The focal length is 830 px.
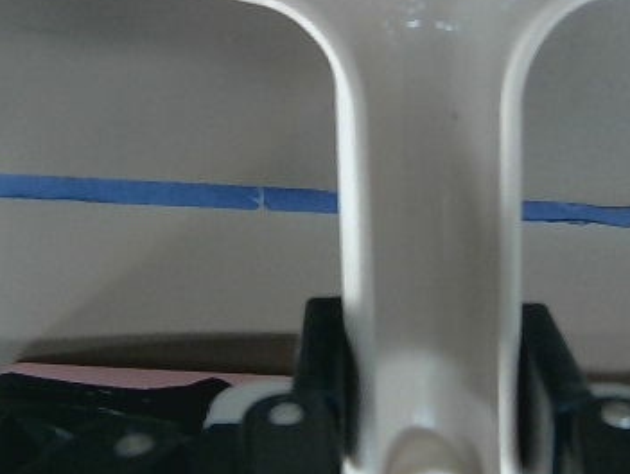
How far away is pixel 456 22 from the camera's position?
13.9 centimetres

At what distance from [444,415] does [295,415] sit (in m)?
0.047

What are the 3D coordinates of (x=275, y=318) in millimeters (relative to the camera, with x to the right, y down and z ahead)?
(-14, 30, 312)

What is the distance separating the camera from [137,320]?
0.310 metres

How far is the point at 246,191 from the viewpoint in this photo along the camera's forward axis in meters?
0.291

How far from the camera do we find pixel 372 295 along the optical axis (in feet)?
0.475

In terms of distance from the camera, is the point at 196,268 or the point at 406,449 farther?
the point at 196,268

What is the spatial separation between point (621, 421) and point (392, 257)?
0.050 m

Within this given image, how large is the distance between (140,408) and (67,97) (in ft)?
0.363

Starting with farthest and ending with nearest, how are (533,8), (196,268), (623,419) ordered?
(196,268) → (533,8) → (623,419)

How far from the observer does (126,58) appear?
270 mm

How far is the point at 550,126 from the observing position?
28.3cm

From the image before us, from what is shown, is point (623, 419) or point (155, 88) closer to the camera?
point (623, 419)

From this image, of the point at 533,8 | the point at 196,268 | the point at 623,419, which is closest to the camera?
the point at 623,419

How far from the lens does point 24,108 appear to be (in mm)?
277

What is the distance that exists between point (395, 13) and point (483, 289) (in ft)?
0.165

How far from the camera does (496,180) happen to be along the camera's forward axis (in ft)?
0.463

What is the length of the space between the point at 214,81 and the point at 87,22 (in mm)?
44

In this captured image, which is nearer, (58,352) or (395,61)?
(395,61)

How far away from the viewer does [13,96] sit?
0.275 metres

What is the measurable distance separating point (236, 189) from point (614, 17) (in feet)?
0.464

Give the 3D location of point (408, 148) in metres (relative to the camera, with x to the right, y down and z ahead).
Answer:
(0.016, -0.015, 0.142)

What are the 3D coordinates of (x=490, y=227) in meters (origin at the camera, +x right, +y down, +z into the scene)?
(0.030, -0.002, 0.142)
